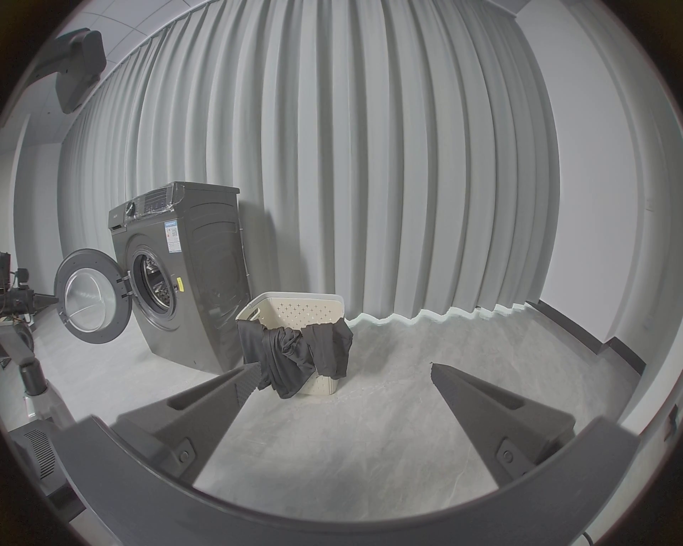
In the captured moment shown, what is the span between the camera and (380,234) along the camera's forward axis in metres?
1.015

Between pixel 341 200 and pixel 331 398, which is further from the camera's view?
pixel 341 200

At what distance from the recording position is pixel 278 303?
812 millimetres

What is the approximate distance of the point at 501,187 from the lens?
2.839 feet

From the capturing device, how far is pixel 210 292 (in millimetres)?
652

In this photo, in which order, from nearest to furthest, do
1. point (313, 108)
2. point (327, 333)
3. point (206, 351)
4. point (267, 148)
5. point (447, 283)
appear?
1. point (327, 333)
2. point (206, 351)
3. point (313, 108)
4. point (267, 148)
5. point (447, 283)

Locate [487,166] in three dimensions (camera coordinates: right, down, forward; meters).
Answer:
(0.875, -0.640, 0.833)

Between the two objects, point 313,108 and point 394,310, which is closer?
point 313,108

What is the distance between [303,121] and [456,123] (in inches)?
34.18

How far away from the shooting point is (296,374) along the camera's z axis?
1.870ft

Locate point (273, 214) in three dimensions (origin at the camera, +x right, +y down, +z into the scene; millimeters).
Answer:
(-384, -326, 978)

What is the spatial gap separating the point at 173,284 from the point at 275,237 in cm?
58.0

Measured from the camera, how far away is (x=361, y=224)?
1.008 m

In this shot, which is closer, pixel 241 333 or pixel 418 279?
pixel 241 333

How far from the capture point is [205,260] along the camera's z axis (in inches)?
24.61

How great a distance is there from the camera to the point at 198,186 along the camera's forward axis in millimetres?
545

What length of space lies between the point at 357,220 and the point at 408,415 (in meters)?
0.939

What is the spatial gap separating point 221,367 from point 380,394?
70.3 cm

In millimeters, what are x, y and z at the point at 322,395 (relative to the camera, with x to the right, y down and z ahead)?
(-80, 503, 667)

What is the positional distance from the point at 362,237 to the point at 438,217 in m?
0.483

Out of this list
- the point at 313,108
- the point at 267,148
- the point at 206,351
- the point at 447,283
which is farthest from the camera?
the point at 447,283

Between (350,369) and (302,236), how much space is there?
77.8cm

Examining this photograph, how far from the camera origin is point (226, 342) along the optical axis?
0.732 metres
